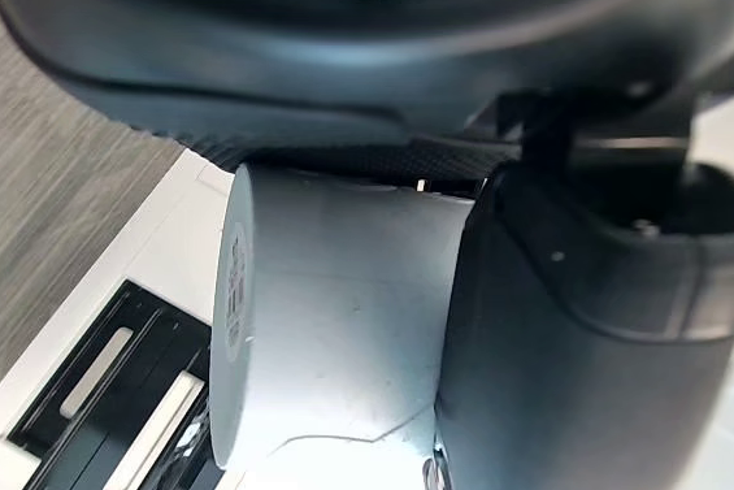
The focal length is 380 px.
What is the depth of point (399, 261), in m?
0.08
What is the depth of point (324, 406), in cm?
7.4
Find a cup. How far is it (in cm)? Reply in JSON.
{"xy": [339, 339], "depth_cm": 7.4}
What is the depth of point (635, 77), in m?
0.04
